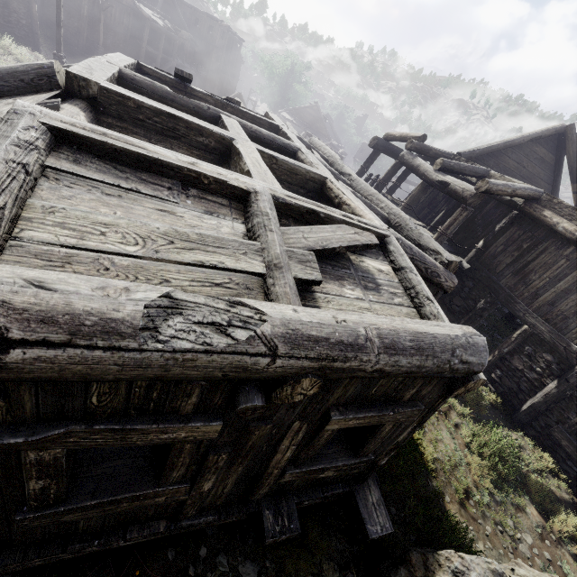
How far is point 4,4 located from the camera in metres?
18.8

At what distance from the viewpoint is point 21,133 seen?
229 centimetres

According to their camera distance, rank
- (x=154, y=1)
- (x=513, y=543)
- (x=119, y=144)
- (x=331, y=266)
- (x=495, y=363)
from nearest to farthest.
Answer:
(x=119, y=144) < (x=331, y=266) < (x=513, y=543) < (x=495, y=363) < (x=154, y=1)

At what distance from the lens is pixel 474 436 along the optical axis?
7.22m

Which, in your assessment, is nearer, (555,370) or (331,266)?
(331,266)

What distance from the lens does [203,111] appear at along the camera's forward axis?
650cm

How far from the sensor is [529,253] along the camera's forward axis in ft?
30.9

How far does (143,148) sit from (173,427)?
267 centimetres

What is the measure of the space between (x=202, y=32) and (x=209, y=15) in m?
2.24

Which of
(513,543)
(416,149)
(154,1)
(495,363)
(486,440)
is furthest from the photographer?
(154,1)

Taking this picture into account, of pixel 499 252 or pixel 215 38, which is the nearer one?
pixel 499 252

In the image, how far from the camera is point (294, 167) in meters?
5.88

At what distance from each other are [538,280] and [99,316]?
11.6 metres

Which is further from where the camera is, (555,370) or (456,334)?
(555,370)

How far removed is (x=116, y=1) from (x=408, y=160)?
119 feet

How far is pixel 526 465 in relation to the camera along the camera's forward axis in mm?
7449

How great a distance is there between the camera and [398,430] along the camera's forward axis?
3.71 metres

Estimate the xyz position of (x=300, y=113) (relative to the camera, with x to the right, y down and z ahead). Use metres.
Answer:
(1.87, -26.99, 44.41)

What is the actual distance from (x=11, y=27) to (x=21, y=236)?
98.7 feet

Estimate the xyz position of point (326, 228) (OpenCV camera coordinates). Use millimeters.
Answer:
(491, -768, 3693)

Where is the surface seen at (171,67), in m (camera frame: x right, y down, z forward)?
(-14.37, -27.24, 35.50)

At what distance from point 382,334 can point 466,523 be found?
5.70 meters

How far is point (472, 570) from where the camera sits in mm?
3754
